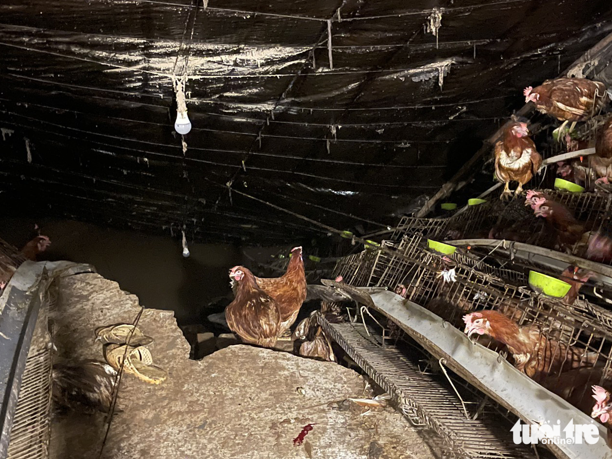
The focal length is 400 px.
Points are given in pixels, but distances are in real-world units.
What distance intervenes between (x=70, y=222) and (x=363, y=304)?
395 centimetres

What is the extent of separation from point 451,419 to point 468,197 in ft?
8.62

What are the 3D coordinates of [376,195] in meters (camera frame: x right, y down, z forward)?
(0.72, -0.34, 4.03)

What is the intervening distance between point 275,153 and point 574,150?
7.08 feet

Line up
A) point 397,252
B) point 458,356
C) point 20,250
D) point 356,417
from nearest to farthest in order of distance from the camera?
point 458,356 → point 356,417 → point 397,252 → point 20,250

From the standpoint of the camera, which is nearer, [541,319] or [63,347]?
[541,319]

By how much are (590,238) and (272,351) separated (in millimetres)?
2066

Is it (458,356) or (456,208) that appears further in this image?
(456,208)

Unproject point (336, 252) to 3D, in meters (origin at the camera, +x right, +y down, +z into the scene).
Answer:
(0.38, 0.29, 4.98)

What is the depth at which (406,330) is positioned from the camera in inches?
86.5

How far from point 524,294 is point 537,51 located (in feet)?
5.03

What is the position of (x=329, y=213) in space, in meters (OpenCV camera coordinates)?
(0.26, -0.18, 4.34)

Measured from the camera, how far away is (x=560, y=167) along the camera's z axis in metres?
2.94

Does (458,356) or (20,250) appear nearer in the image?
(458,356)

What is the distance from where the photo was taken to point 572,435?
132 cm

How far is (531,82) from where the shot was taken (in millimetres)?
2860

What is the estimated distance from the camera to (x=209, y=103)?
8.33 ft

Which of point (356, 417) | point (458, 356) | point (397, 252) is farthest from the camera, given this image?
point (397, 252)

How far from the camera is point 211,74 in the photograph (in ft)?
7.44

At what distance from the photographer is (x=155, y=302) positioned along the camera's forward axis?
5097 mm

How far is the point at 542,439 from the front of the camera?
1.38 metres

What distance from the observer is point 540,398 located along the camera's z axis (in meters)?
1.46

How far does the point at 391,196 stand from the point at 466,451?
272 cm
